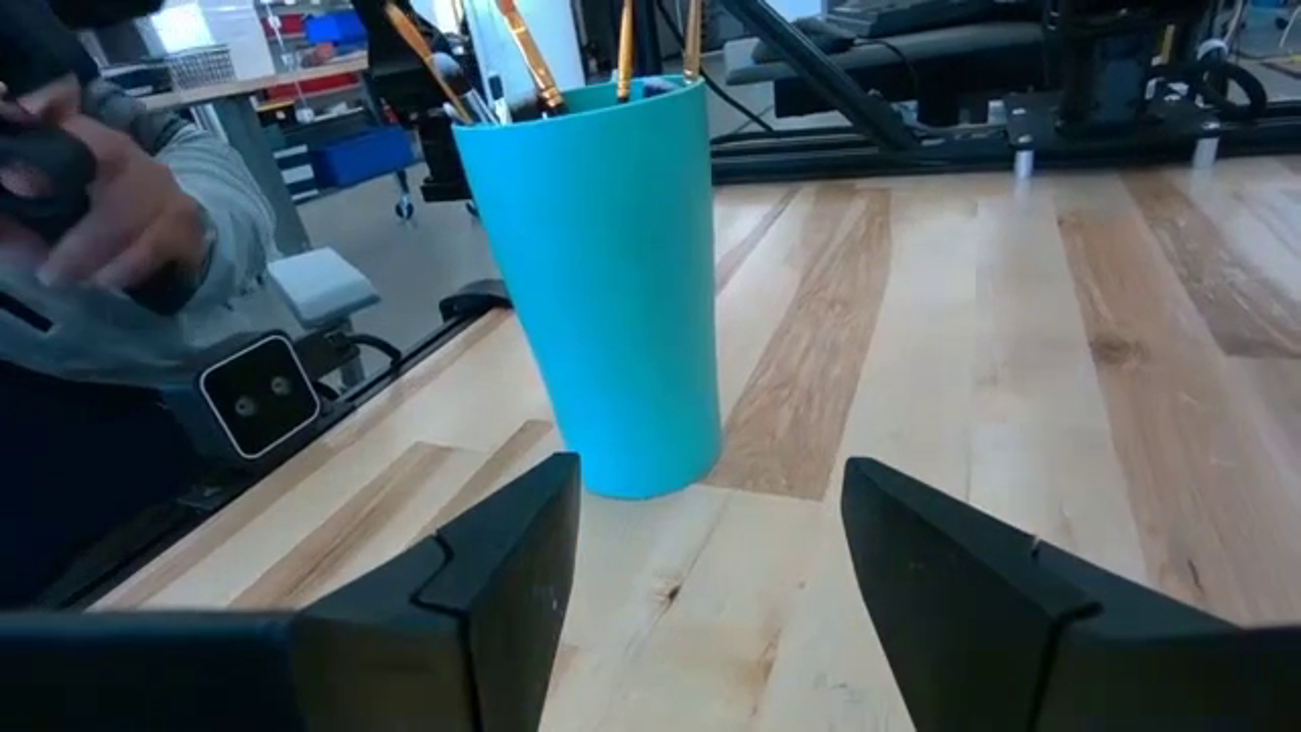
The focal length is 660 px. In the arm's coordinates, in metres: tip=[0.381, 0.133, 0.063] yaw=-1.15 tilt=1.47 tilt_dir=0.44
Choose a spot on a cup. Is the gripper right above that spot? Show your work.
Cup: pixel (606, 285)
Spot straight below the gripper: below the image
Gap right in the image ≈ -0.024 m
Gap up in the image ≈ 0.094 m
Image right, in the arm's axes = (cos(yaw), sin(yaw)) = (cos(-1.15), sin(-1.15)) = (0.408, -0.913)
Image up, in the arm's axes = (-sin(yaw), cos(yaw)) = (0.913, 0.408)
Move = gap right × image right + gap up × image up = -0.024 × (0.408, -0.913) + 0.094 × (0.913, 0.408) = (0.076, 0.060) m
New position = tip + move = (0.381, 0.133) + (0.076, 0.060) = (0.457, 0.193) m
Distance to move = √(0.076² + 0.060²) = 0.097 m
Lined up (within 0.02 m)? 0.097 ≥ 0.02, so no
